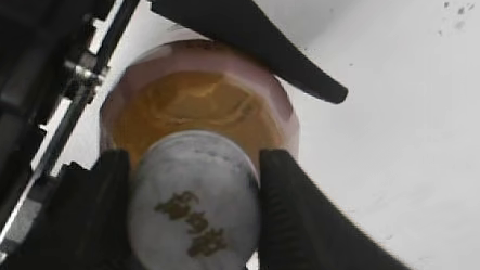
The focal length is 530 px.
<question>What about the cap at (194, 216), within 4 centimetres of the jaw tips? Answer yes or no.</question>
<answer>yes</answer>
